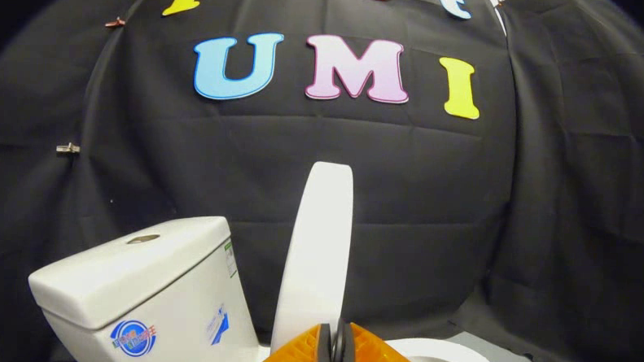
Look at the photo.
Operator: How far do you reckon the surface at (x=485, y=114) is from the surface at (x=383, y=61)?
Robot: About 473mm
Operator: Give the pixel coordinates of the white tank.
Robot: (x=134, y=297)
